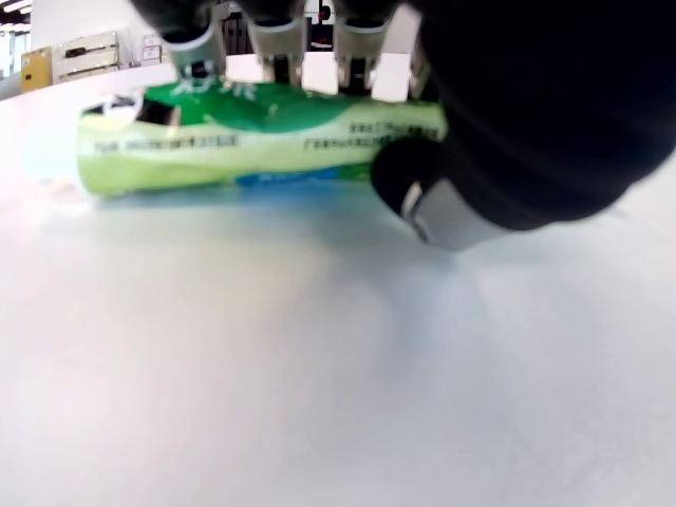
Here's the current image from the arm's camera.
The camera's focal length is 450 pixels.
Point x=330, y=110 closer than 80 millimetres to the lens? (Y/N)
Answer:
N
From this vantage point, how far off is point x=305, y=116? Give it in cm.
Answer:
12.0 centimetres
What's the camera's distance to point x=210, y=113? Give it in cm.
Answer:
11.5 centimetres
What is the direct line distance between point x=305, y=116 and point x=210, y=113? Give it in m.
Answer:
0.027 metres
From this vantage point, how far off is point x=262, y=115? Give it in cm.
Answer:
11.8 centimetres
